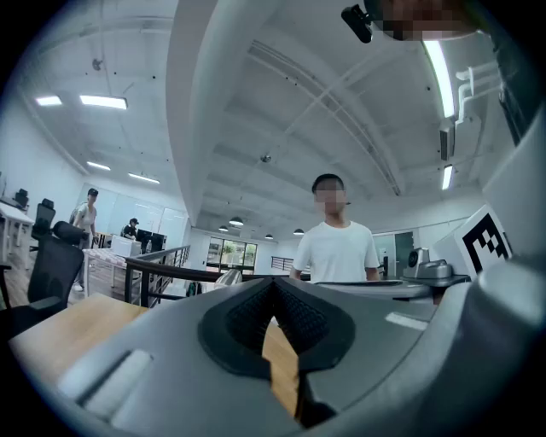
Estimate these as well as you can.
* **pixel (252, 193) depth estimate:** 4.94 m
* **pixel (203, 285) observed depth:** 6.24 m
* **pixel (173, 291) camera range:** 2.08 m
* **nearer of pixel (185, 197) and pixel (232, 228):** pixel (185, 197)
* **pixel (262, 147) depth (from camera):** 2.98 m
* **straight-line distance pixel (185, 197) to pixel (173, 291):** 2.08 m
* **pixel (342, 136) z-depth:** 2.34 m
